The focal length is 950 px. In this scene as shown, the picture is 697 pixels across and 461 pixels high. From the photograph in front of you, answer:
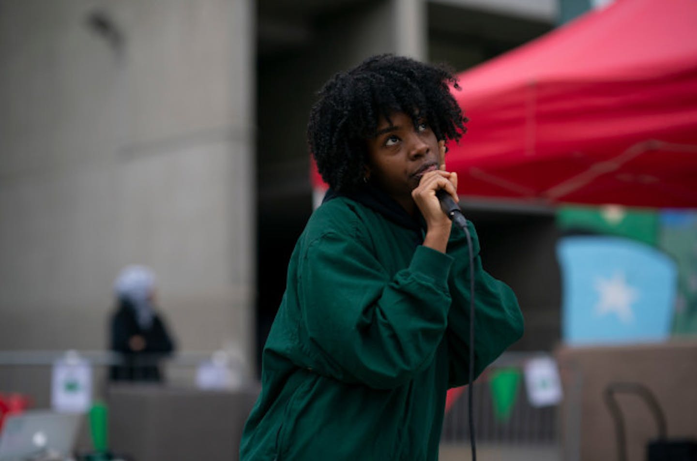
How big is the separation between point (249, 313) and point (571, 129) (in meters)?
8.43

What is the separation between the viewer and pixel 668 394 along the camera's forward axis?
717 cm

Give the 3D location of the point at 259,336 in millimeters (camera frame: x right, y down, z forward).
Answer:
(-1886, 2239, 19969)

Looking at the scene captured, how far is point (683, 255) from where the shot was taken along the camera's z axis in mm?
15242

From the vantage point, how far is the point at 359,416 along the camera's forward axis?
2146 mm

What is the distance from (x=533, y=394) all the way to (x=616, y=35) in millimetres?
3867

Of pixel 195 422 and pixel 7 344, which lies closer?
pixel 195 422

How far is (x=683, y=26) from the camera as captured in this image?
4.65 meters

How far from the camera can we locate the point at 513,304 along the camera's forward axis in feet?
7.97

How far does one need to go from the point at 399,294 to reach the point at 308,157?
13.1m

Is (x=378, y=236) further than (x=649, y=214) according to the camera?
No

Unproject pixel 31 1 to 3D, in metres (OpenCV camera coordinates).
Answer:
(-5.44, -3.93, 16.20)

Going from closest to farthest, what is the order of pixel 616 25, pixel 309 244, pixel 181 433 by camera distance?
1. pixel 309 244
2. pixel 616 25
3. pixel 181 433

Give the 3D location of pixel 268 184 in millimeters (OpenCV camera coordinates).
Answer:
(-1354, -785, 15977)

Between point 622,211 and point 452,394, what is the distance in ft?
31.2

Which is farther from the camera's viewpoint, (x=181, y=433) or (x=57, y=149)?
(x=57, y=149)

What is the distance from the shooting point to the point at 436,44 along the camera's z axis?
56.7 ft

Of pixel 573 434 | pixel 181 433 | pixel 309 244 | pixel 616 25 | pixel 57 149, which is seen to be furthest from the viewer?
pixel 57 149

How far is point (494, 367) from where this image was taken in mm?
8555

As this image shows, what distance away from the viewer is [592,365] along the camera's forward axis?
780 cm

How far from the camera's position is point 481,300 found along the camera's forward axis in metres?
2.35

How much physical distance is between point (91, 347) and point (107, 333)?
61 centimetres

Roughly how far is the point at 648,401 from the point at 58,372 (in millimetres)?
5224
